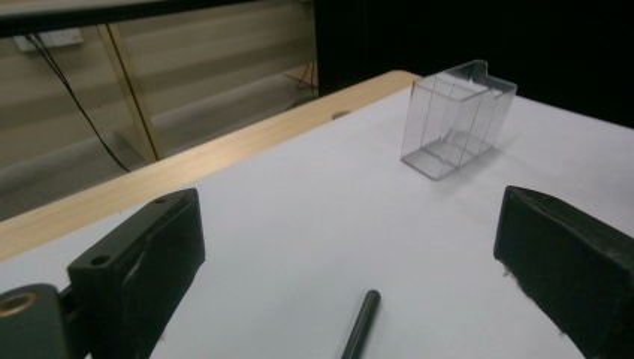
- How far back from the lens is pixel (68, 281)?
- 26.7 cm
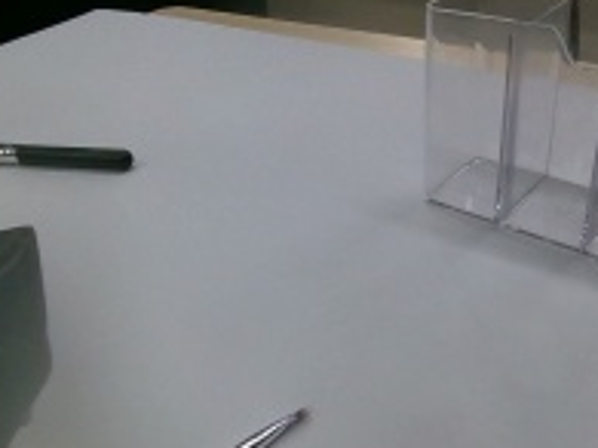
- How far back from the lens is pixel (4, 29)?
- 99.0 cm
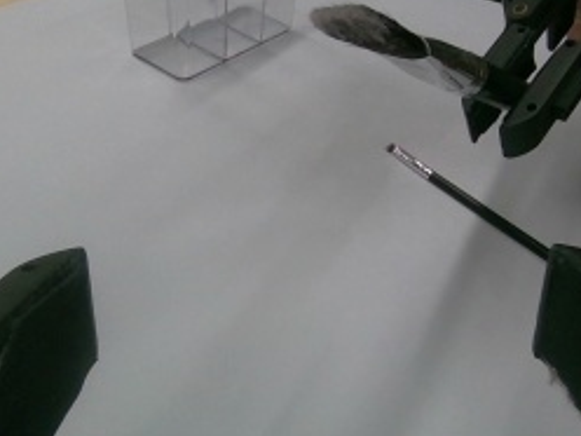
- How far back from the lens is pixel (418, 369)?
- 22.1 cm
